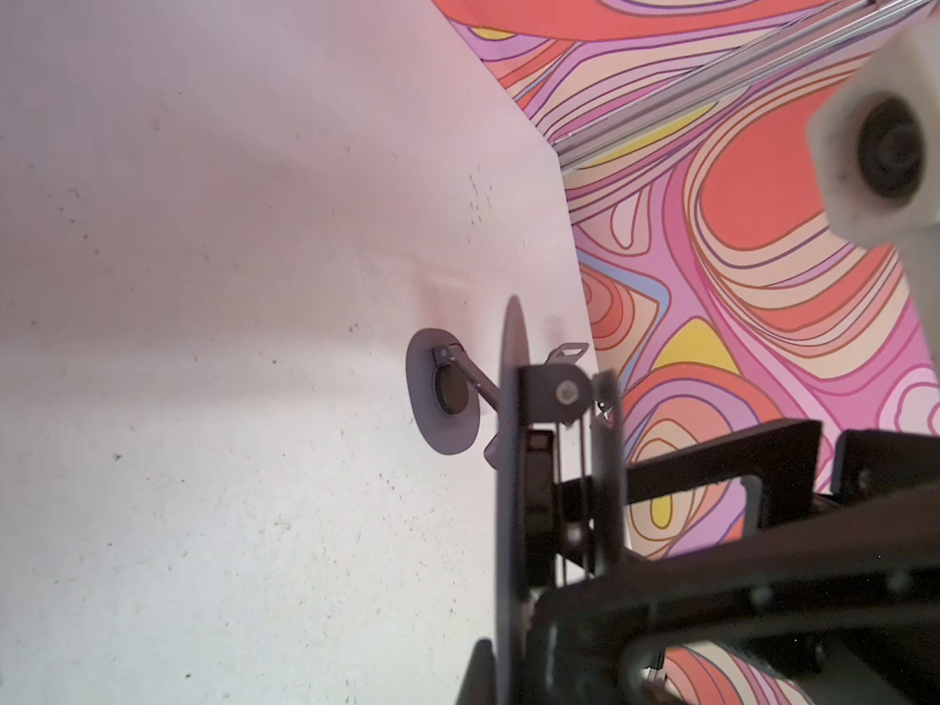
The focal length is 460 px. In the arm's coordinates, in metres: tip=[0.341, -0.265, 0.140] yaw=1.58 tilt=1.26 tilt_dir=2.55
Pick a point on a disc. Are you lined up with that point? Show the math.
Disc: pixel (510, 378)
Going straight down, the gripper lands at: (162, 654)
Offset right in the image ~ -0.021 m (as if seen from straight overhead; perspective puts the point's pixel right of the landing spot)
Offset up in the image ~ 0.049 m
Image right, in the arm's axes = (cos(yaw), sin(yaw)) = (cos(1.58), sin(1.58)) = (-0.009, 1.000)
Image up, in the arm's axes = (-sin(yaw), cos(yaw)) = (-1.000, -0.009)
Move = offset right * image right + offset up * image up = -0.021 * (-0.009, 1.000) + 0.049 * (-1.000, -0.009) = (-0.049, -0.021) m
New position = tip + move = (0.341, -0.265) + (-0.049, -0.021) = (0.292, -0.286) m
Distance to move = sqrt((-0.049)**2 + (-0.021)**2) = 0.053 m
Lined up (within 0.02 m)? 0.053 >= 0.02, so no
